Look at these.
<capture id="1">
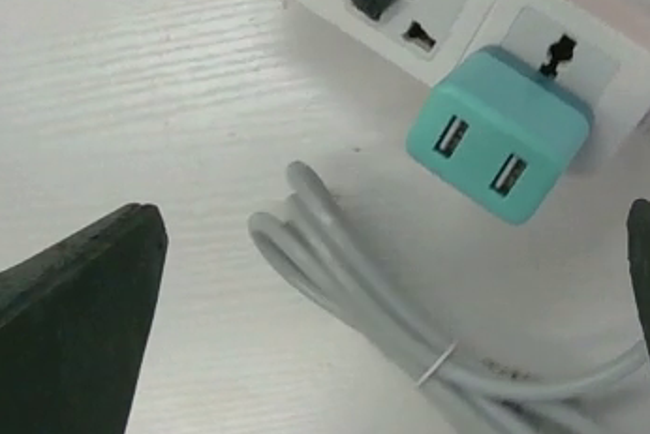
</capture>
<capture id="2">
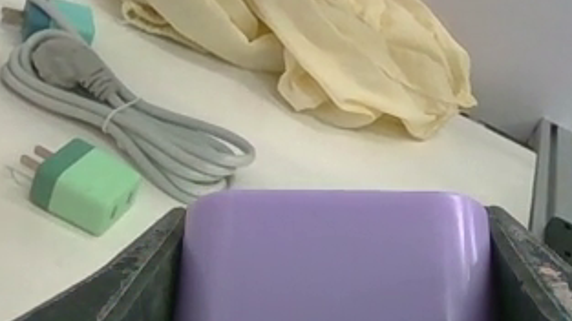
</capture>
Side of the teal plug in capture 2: left.
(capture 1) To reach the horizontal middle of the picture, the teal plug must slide left.
